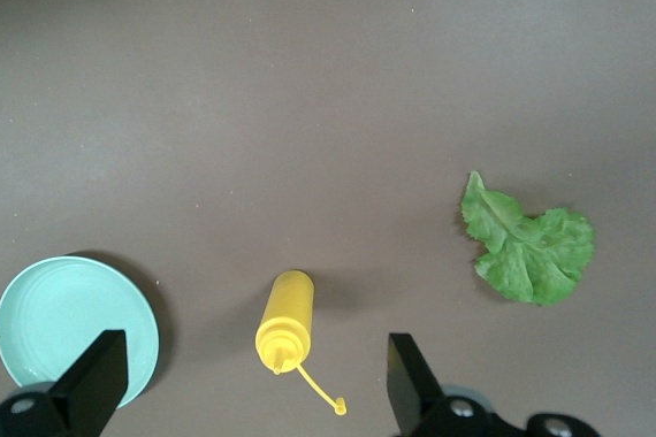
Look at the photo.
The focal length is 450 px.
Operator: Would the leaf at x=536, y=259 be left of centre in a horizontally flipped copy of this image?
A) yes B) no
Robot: A)
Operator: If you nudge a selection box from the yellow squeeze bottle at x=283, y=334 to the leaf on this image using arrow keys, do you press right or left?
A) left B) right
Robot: B)
